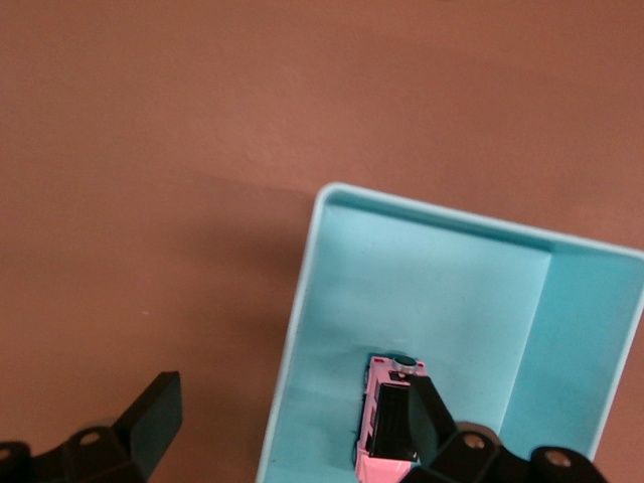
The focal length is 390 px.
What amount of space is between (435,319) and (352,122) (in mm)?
199

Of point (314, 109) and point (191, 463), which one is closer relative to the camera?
point (314, 109)

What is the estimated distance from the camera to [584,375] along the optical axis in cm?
30.5

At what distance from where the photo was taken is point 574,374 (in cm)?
31.5

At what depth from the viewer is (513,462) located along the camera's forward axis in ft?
0.337

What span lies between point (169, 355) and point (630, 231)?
45.3 cm

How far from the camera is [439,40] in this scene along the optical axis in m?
0.340

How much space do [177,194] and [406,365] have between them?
10.02 inches

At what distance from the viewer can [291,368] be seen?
1.224ft

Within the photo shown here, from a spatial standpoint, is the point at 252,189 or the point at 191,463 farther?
the point at 191,463

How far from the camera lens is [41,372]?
365mm

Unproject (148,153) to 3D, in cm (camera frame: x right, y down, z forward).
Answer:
(-15.6, -8.0, 34.4)

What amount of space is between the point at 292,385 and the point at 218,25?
333mm

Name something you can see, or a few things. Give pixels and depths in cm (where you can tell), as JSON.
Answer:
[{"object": "bin wall", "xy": [294, 342]}, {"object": "pink jeep toy", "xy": [378, 397], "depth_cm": 32.2}]

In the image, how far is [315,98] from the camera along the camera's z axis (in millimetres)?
343

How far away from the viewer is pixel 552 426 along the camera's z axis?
324 millimetres

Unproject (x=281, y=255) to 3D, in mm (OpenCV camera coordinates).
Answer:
(-40, 11, 359)
